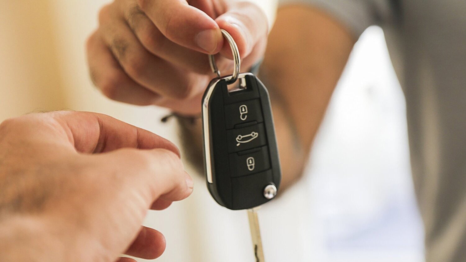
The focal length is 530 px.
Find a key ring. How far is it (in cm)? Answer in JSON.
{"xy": [235, 59], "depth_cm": 27.2}
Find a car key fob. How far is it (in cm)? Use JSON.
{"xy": [240, 142], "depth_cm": 27.4}
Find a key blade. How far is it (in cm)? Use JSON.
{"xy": [256, 234], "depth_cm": 28.4}
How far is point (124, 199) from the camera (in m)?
0.195
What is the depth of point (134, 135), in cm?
25.9
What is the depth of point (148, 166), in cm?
20.7
